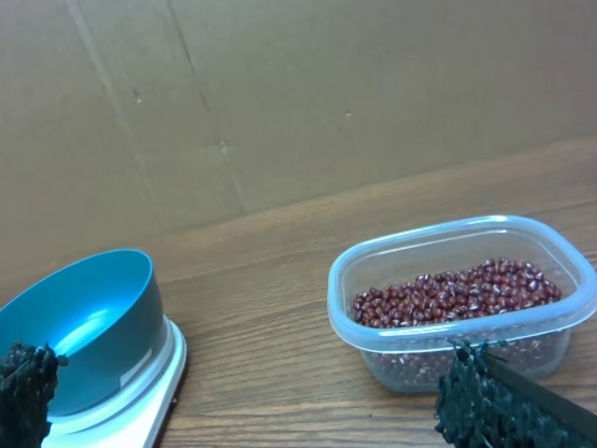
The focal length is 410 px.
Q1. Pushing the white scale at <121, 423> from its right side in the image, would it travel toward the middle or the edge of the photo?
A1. The edge.

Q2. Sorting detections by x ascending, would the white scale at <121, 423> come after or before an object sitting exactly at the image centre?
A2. Before.

